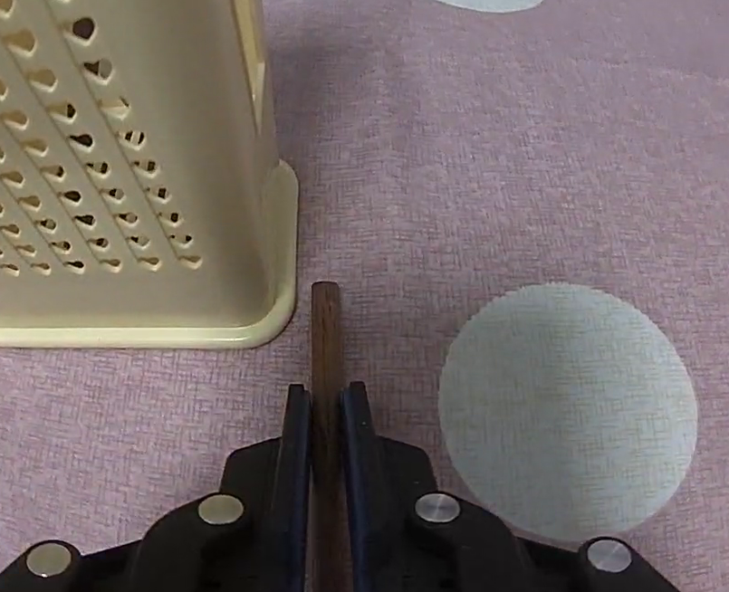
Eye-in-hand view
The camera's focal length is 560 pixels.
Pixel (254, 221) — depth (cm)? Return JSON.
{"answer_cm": 10.8}
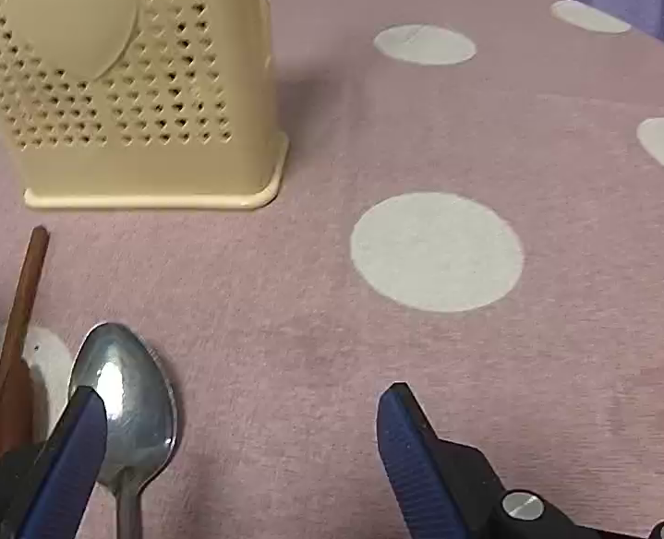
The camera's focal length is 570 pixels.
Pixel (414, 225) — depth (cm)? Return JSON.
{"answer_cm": 24.0}
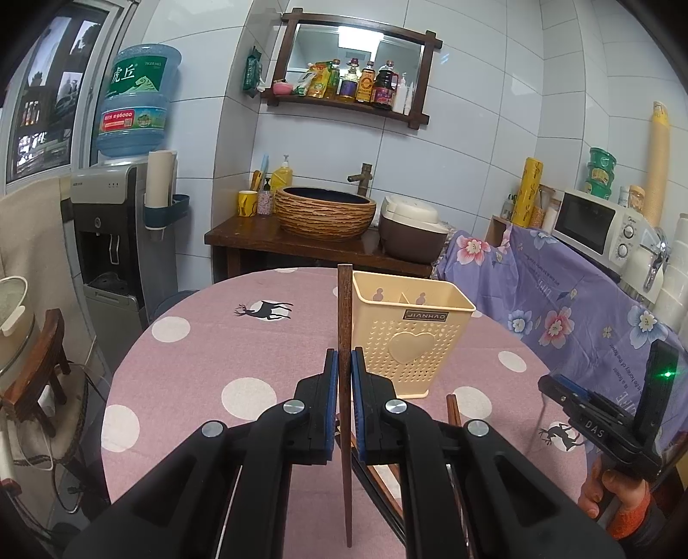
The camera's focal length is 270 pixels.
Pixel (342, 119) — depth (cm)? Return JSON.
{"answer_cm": 103.5}
